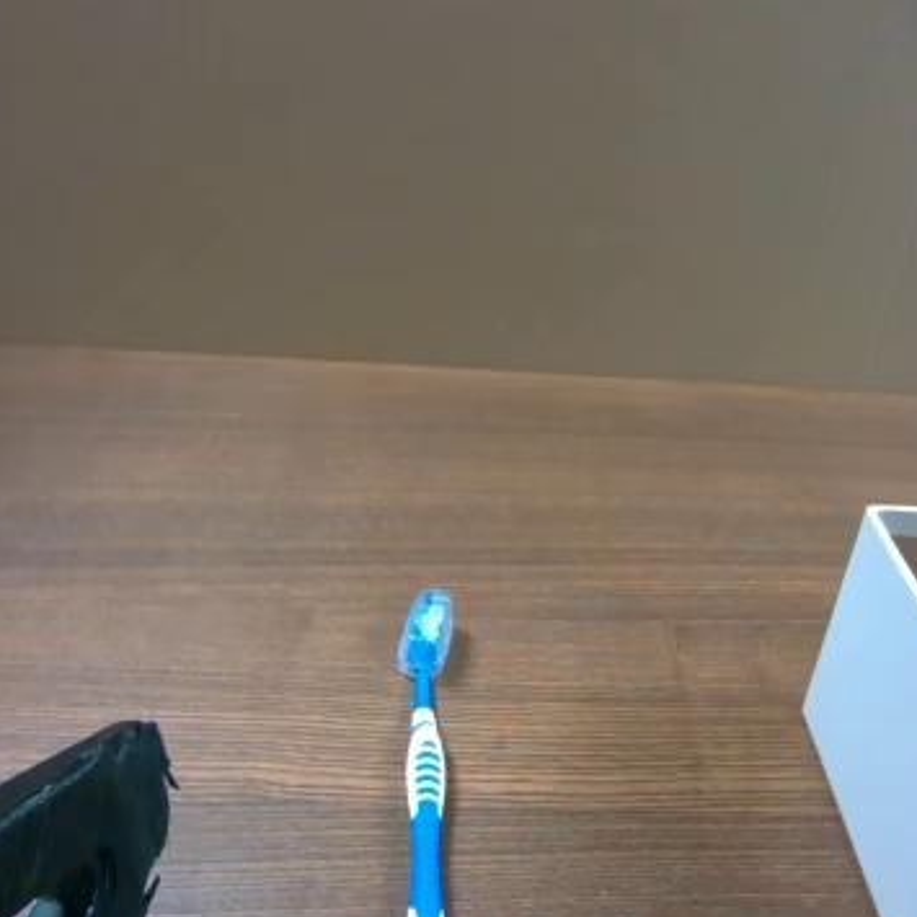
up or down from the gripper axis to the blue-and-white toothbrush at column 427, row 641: down
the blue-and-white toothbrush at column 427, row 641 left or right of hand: left
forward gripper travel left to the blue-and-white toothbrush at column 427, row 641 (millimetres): 200
